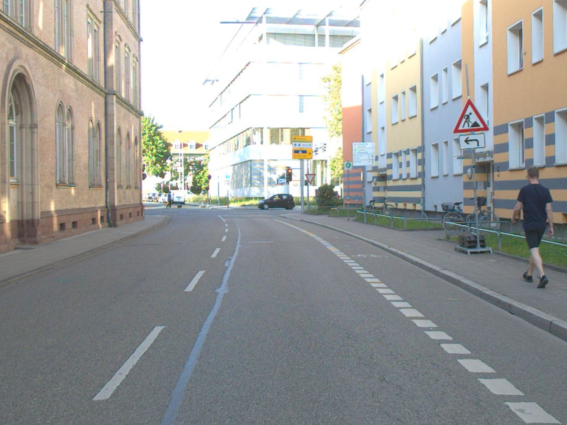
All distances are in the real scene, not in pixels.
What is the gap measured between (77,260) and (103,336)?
34.5 feet

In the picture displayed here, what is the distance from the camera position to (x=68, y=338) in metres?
8.04

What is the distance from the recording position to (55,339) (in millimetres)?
8066

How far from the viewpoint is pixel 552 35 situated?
1915 cm

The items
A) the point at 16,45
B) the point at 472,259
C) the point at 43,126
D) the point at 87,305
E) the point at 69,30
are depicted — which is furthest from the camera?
the point at 69,30

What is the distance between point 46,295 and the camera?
38.5 ft

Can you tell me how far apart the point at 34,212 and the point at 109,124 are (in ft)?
40.4

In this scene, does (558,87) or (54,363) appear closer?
(54,363)

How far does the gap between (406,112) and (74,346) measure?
29.9m

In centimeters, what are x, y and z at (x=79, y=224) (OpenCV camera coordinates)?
(-765, 42, 2792)

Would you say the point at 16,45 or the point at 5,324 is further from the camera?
the point at 16,45

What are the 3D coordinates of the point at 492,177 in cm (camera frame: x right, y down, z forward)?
(726, -117, 2544)

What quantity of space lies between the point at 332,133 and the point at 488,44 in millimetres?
54485

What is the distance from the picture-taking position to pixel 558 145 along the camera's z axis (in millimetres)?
19056

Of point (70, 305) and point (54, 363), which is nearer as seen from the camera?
point (54, 363)

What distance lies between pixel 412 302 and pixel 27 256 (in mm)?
11505

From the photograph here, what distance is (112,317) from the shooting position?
924 cm

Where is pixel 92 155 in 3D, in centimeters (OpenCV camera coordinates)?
(-814, -231, 3153)

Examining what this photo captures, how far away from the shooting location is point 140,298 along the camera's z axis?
35.6ft

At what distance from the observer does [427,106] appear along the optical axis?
32.4m

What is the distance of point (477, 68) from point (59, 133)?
1486 centimetres

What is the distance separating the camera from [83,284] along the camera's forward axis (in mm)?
12992

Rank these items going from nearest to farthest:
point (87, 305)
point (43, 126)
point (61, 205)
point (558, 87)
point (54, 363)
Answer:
point (54, 363)
point (87, 305)
point (558, 87)
point (43, 126)
point (61, 205)
